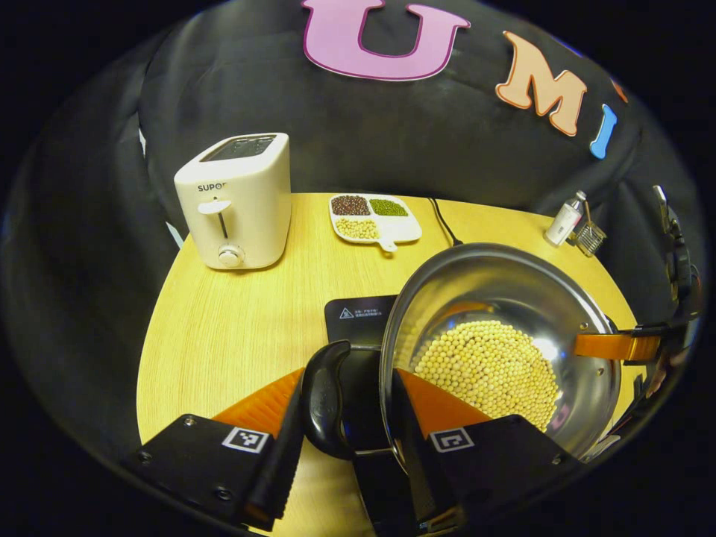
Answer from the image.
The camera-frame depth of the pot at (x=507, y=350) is 19.4 centimeters.
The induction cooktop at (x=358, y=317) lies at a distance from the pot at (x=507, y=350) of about 15.9 centimeters.
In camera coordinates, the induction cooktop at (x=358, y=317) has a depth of 22.1 centimeters.
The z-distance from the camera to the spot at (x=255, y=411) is 8.2 centimeters.
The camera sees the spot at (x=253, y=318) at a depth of 24.9 centimeters.
